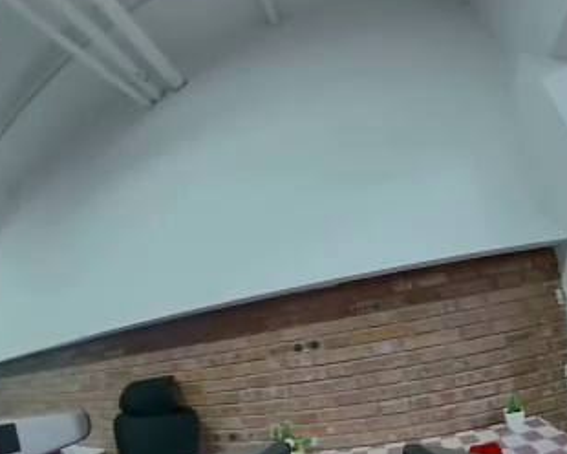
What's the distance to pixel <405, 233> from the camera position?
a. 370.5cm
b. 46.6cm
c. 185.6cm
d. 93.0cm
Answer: d
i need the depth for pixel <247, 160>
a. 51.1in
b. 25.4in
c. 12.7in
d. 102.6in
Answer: a
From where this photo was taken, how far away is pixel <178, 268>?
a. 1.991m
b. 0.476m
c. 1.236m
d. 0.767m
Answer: c
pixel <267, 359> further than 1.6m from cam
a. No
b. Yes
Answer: a
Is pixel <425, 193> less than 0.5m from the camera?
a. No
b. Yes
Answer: a
